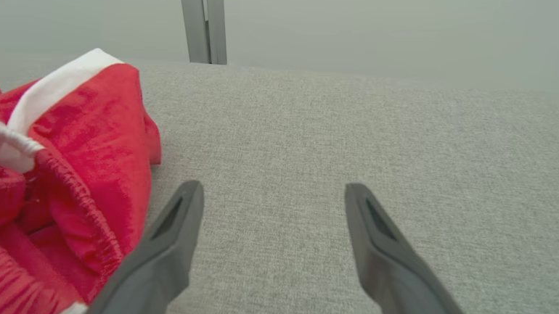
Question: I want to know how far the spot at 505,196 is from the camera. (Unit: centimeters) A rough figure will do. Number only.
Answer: 23

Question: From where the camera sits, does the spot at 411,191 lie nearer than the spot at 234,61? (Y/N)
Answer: Y.

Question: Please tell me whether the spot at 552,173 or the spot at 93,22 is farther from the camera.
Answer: spot at 93,22

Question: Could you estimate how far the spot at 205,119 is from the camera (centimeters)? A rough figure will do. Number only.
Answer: 28

